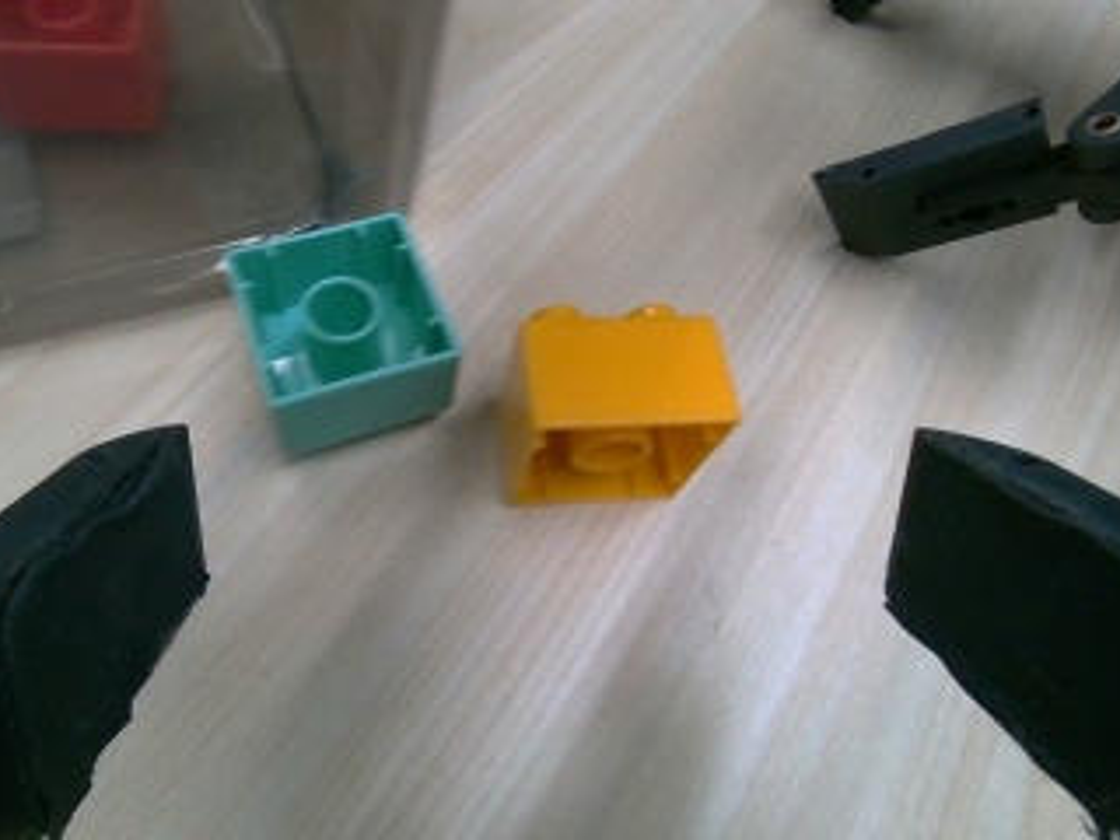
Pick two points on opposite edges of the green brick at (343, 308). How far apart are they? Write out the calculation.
Physical span ≈ 3.7 cm
Edge pixels: (320, 228), (379, 433)
Span in pixels = sqrt((379 - 320)^2 + (433 - 228)^2) = 213 px
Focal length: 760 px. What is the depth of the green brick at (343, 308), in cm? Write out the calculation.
Depth = focal length * physical span / span in pixels = 760 * 3.7 / 213 = 13.2 cm
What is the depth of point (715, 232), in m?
0.173
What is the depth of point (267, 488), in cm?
13.4
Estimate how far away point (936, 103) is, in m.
0.202
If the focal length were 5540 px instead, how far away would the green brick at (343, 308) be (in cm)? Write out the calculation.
Depth = focal length * physical span / span in pixels = 5540 * 3.7 / 213 = 96.2 cm
